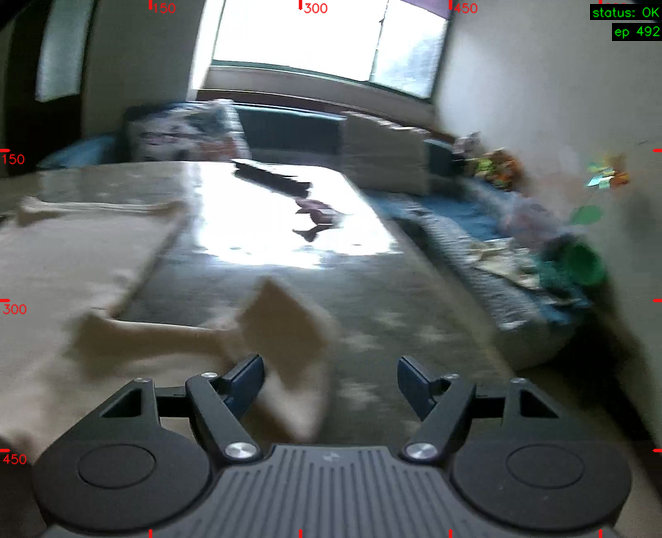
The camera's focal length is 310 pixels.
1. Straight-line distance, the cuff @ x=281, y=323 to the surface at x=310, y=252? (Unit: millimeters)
Around 147mm.
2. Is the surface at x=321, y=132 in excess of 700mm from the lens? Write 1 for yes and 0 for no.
1
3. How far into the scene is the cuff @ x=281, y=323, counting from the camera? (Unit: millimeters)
Around 169mm.
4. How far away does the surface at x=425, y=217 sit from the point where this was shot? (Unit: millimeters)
Around 1490mm.
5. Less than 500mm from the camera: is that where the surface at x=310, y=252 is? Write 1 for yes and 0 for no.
1
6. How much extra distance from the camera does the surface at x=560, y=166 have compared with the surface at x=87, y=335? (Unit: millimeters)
Around 1190mm.
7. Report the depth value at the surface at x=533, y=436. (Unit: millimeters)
Around 52mm.
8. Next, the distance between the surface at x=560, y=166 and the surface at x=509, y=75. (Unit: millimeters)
Around 851mm.
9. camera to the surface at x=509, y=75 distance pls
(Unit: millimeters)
Around 1551mm.
